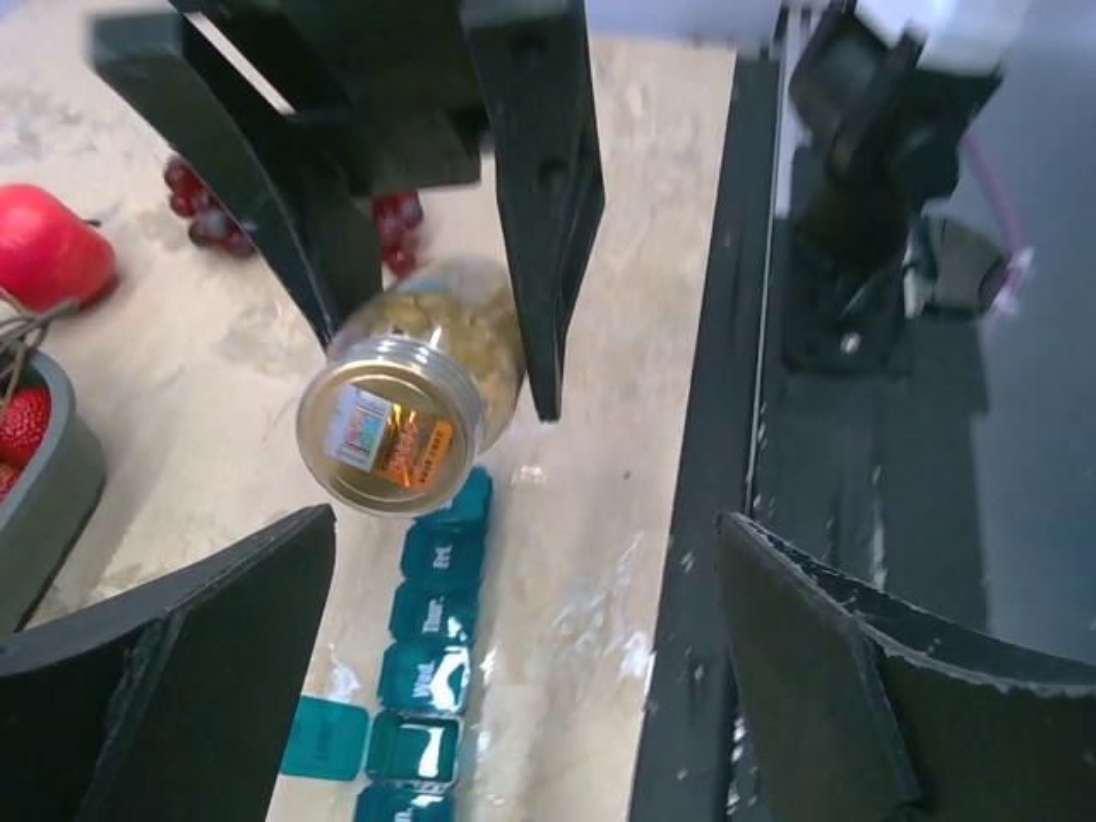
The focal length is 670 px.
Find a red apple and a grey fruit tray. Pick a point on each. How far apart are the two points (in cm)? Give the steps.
Red apple: at (55, 257), depth ≈ 39.7 cm
Grey fruit tray: at (47, 509), depth ≈ 32.1 cm
Difference across the image ≈ 15.0 cm
Depth difference = 39.7 - 32.1 = 7.6 cm
Distance = √(difference across the image² + depth difference²) = √(15.0² + 7.6²) = 16.8 cm
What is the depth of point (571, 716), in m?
0.302
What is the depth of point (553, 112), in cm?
14.4
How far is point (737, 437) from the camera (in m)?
0.374
